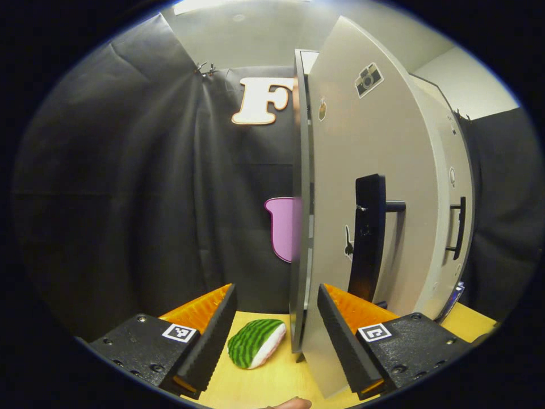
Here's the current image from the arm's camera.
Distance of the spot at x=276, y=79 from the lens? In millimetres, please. 641 millimetres.
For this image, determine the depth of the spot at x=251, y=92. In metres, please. About 0.653 metres from the camera.
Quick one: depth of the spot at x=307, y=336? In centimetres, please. Around 29.3 centimetres.
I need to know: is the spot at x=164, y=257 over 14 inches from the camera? Yes
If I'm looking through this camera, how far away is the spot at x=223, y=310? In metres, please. Roughly 0.099 metres.
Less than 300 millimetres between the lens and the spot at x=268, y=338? No
